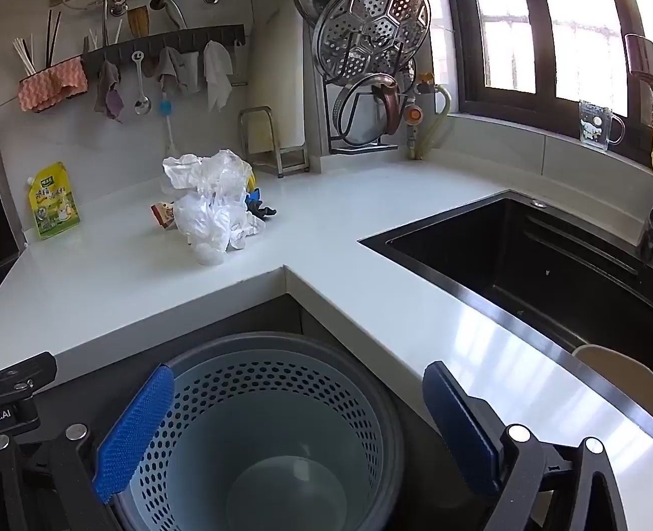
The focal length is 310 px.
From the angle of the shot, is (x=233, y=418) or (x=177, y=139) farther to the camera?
(x=177, y=139)

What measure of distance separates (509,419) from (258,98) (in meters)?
0.783

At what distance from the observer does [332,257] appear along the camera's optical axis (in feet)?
1.119

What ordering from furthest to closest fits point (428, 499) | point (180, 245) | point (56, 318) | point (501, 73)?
point (501, 73)
point (180, 245)
point (56, 318)
point (428, 499)

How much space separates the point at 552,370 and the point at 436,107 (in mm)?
749

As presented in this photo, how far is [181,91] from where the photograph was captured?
25.59 inches

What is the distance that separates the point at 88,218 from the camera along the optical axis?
2.022 feet

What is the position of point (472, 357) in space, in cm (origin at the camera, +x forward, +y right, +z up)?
(20.3, 10.9, -6.5)

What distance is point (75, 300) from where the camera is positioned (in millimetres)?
293

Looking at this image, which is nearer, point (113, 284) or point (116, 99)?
point (113, 284)

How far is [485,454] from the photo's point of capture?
6.4 cm

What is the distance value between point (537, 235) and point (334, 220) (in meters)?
0.402

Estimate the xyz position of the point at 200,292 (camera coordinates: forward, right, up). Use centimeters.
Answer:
(29.5, -12.7, -2.7)

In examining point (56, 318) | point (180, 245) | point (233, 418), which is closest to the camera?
point (56, 318)

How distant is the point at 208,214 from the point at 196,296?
0.096 meters

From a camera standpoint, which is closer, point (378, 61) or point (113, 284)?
point (113, 284)

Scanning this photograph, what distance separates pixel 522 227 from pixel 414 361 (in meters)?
0.477

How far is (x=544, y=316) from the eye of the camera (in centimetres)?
51.0

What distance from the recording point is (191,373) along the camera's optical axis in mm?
308

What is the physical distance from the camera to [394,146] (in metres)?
0.709

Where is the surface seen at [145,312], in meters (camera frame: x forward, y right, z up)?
(0.268, -0.179, -0.045)

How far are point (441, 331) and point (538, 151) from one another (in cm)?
58.0

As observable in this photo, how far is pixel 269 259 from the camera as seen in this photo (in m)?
0.347
